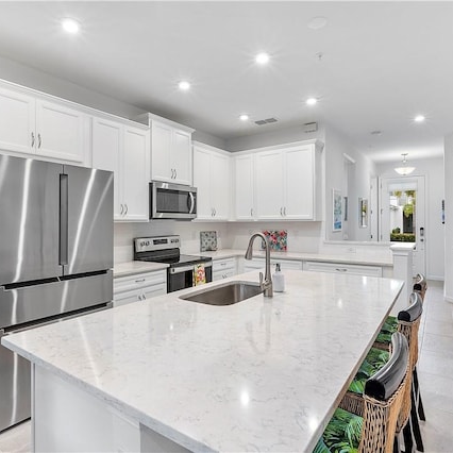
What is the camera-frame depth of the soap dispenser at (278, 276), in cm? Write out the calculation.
Edge pixels: (277, 262), (279, 292)
True span across the line of sight: about 18.2 cm
Apparent span = sqrt((279 - 277)^2 + (292 - 262)^2) = 30 px
Focal length: about 330 px
Distance from the camera = focal length * true span / apparent span = 330 * 18.2 / 30 = 200.2 cm
